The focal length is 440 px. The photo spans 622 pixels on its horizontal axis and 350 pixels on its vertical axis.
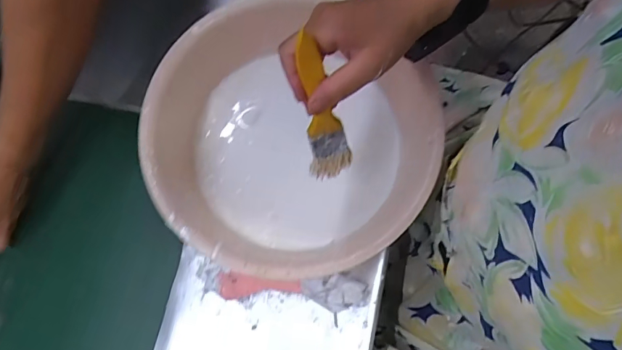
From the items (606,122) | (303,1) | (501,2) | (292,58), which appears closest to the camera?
(606,122)

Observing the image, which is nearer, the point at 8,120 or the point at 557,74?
the point at 557,74

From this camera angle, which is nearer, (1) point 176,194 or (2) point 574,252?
(2) point 574,252

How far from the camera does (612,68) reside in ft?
0.815

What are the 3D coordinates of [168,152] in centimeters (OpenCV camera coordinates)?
(-17.0, -2.7, 52.9)

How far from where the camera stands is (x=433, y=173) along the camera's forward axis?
1.454ft

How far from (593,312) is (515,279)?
0.199 feet

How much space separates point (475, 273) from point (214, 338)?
1.062 feet

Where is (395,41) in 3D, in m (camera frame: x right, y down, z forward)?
(0.067, -0.106, 0.350)

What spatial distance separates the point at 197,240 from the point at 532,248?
303mm

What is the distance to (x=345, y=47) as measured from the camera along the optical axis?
357 millimetres

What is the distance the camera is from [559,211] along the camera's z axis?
0.862ft

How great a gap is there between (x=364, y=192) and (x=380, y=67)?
0.266 metres

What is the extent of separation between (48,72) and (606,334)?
52.4 cm

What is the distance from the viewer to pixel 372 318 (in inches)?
20.83

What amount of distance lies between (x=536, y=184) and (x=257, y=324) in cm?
37.2

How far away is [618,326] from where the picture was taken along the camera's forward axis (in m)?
0.226

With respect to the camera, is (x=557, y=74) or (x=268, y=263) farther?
(x=268, y=263)

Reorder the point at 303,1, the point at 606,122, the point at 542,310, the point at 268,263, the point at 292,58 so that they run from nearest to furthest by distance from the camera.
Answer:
the point at 606,122, the point at 542,310, the point at 292,58, the point at 268,263, the point at 303,1

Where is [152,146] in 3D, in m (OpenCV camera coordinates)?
(-0.169, -0.031, 0.472)

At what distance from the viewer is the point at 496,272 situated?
1.067 feet

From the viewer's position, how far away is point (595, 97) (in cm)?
25.8

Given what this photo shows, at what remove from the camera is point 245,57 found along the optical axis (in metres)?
0.547
